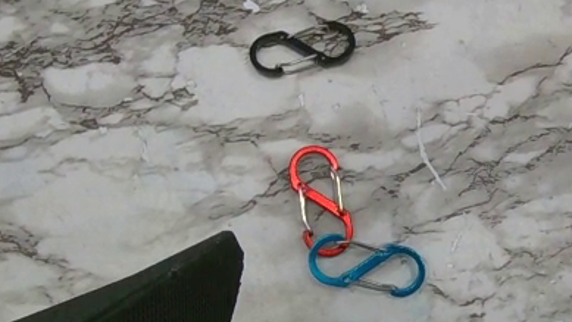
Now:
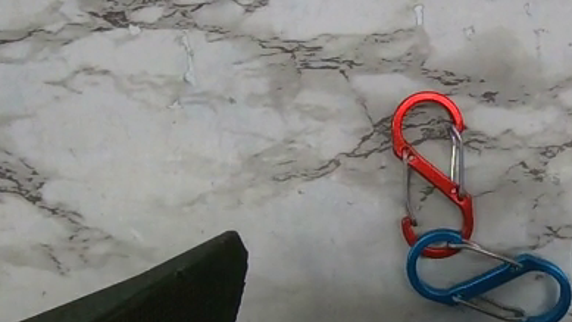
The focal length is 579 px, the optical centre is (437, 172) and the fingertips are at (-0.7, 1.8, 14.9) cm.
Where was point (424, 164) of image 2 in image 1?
[315, 195]
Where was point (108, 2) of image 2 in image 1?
[83, 113]
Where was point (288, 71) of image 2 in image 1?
[215, 145]
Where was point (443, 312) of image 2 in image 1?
[339, 293]
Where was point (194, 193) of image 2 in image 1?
[153, 235]
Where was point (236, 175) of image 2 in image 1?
[182, 219]
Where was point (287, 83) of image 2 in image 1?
[214, 153]
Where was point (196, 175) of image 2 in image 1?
[153, 223]
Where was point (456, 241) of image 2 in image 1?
[341, 240]
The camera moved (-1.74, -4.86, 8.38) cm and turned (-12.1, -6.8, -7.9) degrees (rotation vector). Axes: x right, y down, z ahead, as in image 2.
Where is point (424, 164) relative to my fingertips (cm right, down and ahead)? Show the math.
Match in image 1: (315, 195)
Lens distortion: small
Corrected for the turn = (315, 195) rotated by (12.1, 6.8, 7.9) degrees = (390, 60)
Disparity in y = 60 - 164 = -104 px
Pixels from centre = 60 - 172 = -112 px
Depth = (focal length * move down - pixels from centre * move ahead) / disparity = (579 * (-4.86) - (-112) * 8.38) / (-104) = (-2813.94 - (-938.56)) / (-104) = -1875.38 / (-104) = 18.0 cm
Right of the camera = (x - centre x) * depth / focal length = (424 - 437) * 18.0 / 579 = -0.4 cm
Down from the camera = (y - centre y) * depth / focal length = (164 - 172) * 18.0 / 579 = -0.2 cm
From the fingertips = (right, down, depth) - fingertips = (-0.4, -0.2, 18.0) - (-0.7, 1.8, 14.9) = (0.3, -2.0, 3.1) cm
Would the fingertips close on that exact spot? no
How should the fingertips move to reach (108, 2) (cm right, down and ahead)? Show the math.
Match in image 1: (83, 113)
Lens distortion: small
Corrected for the turn = (83, 113) rotated by (12.1, 6.8, 7.9) degrees = (175, -51)
Disparity in x = 175 - 108 = 67 px
Pixels from centre = 175 - 437 = -262 px
Depth = (focal length * move right - pixels from centre * move ahead) / disparity = (579 * (-1.74) - (-262) * 8.38) / 67 = (-1007.46 - (-2195.56)) / 67 = 1188.1 / 67 = 17.7 cm
Right of the camera ~ -10.2 cm
Down from the camera ~ -5.3 cm
From the fingertips = (right, down, depth) - fingertips = (-10.2, -5.3, 17.7) - (-0.7, 1.8, 14.9) = (-9.5, -7.1, 2.8) cm
Would the fingertips close on that exact spot? no
